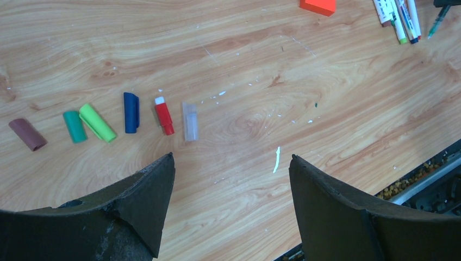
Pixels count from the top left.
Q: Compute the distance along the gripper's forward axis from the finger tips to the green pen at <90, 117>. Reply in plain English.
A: 7.3 centimeters.
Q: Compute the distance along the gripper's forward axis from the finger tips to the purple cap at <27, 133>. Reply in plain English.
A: 5.1 centimeters.
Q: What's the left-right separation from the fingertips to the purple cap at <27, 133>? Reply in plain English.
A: 18.6 centimeters left.
